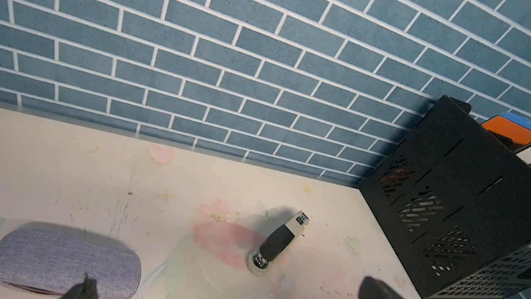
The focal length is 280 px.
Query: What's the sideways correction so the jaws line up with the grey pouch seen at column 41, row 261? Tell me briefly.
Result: 209 millimeters left or so.
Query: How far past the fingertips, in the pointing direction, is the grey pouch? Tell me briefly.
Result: About 154 millimeters along the axis.
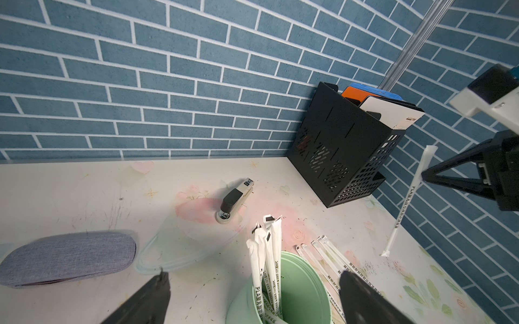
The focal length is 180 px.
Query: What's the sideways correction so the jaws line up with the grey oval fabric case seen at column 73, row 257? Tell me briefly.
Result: 286 millimeters left or so.
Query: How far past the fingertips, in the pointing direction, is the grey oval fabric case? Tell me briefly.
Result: About 139 millimeters along the axis.
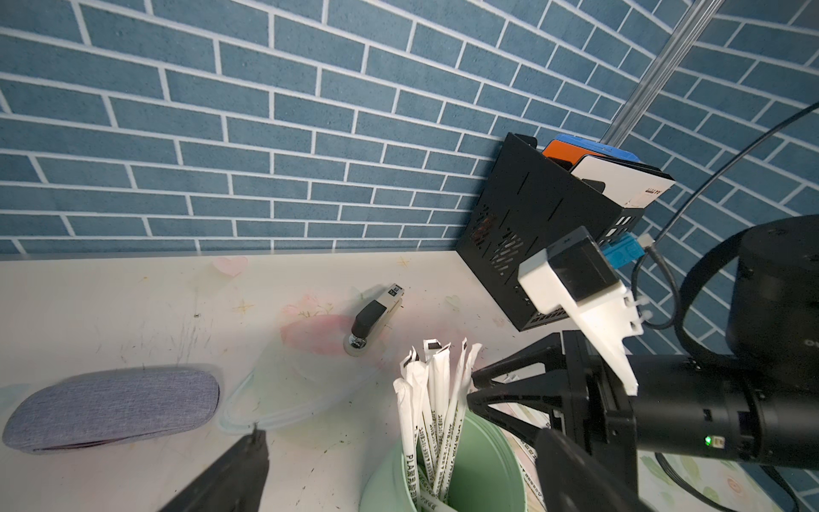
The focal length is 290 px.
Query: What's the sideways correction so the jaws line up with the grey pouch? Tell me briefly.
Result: 283 millimeters left or so.
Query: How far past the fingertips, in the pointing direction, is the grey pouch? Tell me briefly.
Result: About 144 millimeters along the axis.
